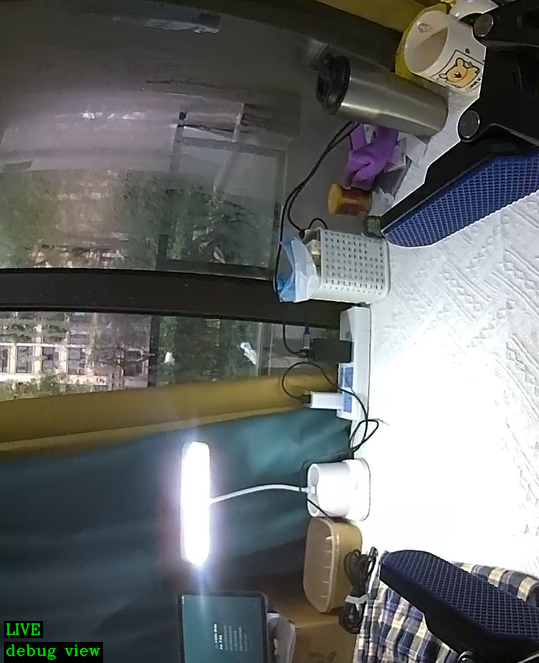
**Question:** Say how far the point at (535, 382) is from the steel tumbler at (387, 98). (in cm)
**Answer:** Just about 35.2 centimetres.

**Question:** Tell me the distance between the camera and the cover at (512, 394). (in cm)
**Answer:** Estimated at 32.1 centimetres.

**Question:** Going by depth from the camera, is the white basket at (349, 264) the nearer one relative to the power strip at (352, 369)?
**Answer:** yes

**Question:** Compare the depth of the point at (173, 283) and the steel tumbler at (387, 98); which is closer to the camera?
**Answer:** Looks like the steel tumbler at (387, 98).

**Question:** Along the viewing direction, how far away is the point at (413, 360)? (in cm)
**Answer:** Maybe 48.4 centimetres.

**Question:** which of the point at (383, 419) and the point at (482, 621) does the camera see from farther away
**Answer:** Probably the point at (383, 419).

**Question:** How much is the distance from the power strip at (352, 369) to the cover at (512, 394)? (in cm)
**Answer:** The distance is about 28.5 centimetres.

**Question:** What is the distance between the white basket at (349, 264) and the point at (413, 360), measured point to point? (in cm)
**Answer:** My estimate is 14.8 centimetres.

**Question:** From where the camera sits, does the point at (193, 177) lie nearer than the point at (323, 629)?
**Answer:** no

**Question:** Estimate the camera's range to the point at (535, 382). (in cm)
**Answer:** The depth is 29.5 centimetres.

